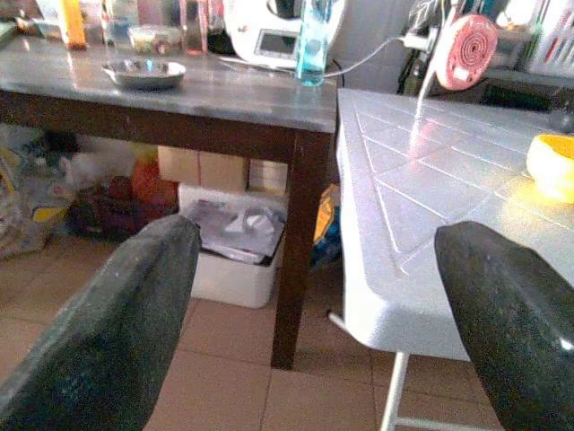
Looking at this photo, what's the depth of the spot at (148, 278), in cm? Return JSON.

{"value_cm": 6.9}

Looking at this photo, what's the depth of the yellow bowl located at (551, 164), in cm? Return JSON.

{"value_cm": 40.7}

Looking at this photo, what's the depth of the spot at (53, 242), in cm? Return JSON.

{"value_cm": 131.5}

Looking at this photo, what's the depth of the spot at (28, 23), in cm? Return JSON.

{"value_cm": 101.1}

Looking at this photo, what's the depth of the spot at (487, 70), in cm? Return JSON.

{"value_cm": 83.3}

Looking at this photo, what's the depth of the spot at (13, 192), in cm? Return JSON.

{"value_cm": 113.6}

